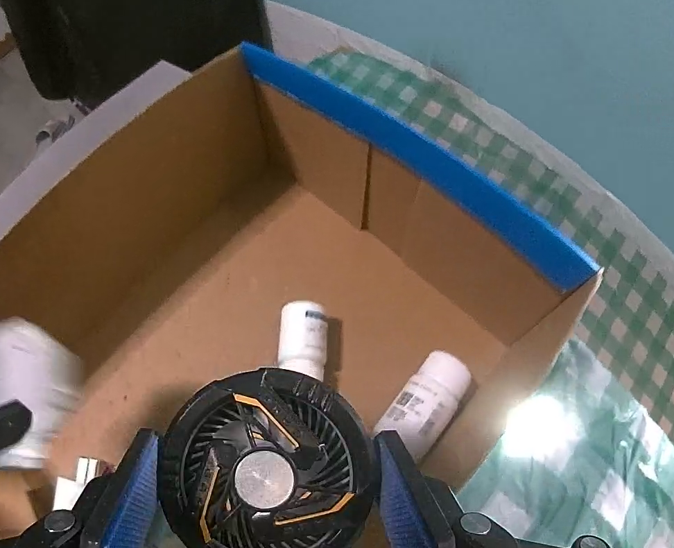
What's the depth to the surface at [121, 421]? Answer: approximately 9.1 in
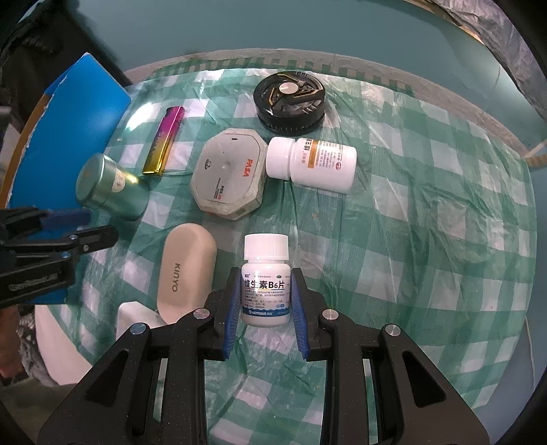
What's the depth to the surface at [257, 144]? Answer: approximately 5.6 in
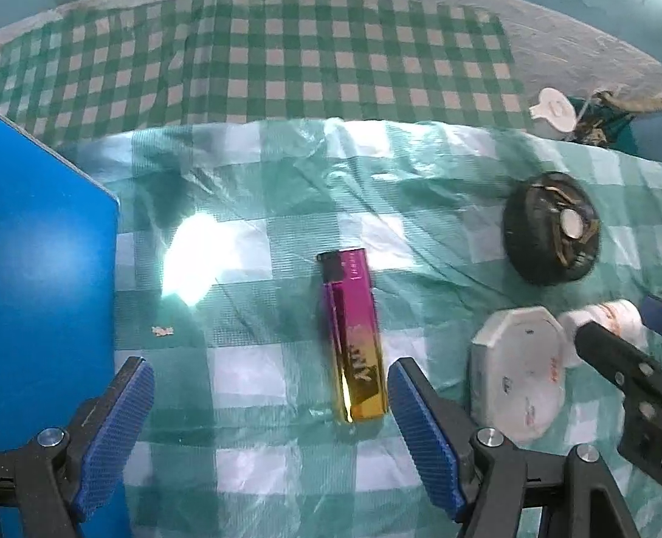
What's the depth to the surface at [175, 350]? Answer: approximately 6.4 in
